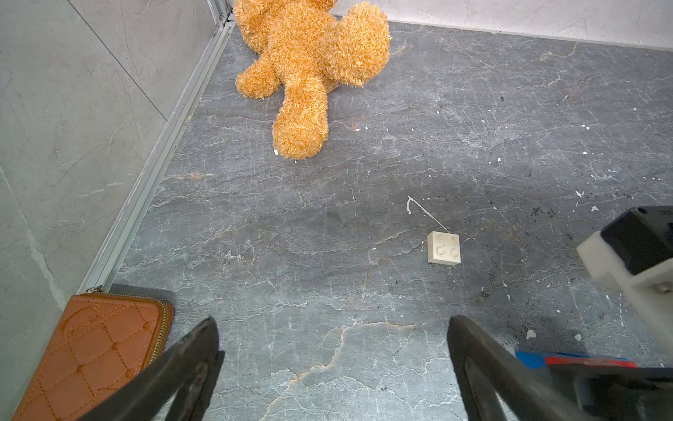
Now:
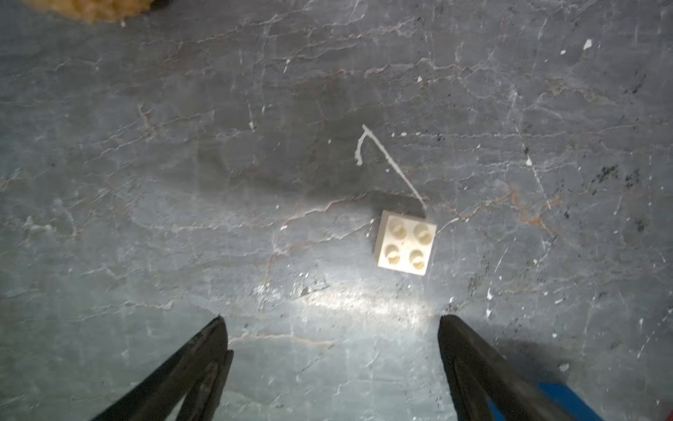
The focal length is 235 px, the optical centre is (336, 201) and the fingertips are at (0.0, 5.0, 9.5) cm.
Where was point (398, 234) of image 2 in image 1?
[442, 239]
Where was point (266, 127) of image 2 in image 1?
[361, 199]
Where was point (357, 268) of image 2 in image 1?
[420, 271]
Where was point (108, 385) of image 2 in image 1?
[254, 376]
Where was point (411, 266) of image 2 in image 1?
[452, 256]
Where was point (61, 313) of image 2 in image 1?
[233, 315]
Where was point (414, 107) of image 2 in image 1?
[430, 187]
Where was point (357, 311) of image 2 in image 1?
[426, 300]
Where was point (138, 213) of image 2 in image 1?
[292, 245]
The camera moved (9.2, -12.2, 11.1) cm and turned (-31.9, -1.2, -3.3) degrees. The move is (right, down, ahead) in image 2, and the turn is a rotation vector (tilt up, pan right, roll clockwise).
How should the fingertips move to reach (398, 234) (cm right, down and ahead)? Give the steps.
In image 1: (442, 239)
Lens distortion: small
With the camera's turn undone = (442, 239) rotated by (31.9, 1.2, 3.3) degrees = (456, 109)
Shift in y = 109 - 234 = -125 px
Pixels from centre = 109 - 201 = -92 px
Depth = (focal length * move down - pixels from centre * move ahead) / shift = (235 * (-12.2) - (-92) * 11.1) / (-125) = (-2867 - (-1021.2)) / (-125) = -1845.8 / (-125) = 14.8 cm
Right of the camera: about 3.9 cm
Down from the camera: about 1.9 cm
Offset = (right, down, depth) - fingertips = (3.9, 1.9, 14.8) - (0.0, 5.0, 9.5) = (3.9, -3.1, 5.3) cm
Between the fingers? no
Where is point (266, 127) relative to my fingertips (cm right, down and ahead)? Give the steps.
In image 1: (361, 199)
Lens distortion: small
With the camera's turn undone = (361, 199) rotated by (31.9, 1.2, 3.3) degrees = (376, 54)
Shift in x = 376 - 266 = 110 px
Pixels from centre = 376 - 336 = 40 px
Depth = (focal length * move right - pixels from centre * move ahead) / shift = (235 * 9.2 - 40 * 11.1) / 110 = (2162 - 444) / 110 = 1718 / 110 = 15.6 cm
Right of the camera: about -4.6 cm
Down from the camera: about -4.6 cm
Offset = (right, down, depth) - fingertips = (-4.6, -4.6, 15.6) - (0.0, 5.0, 9.5) = (-4.6, -9.6, 6.1) cm
Between the fingers? no
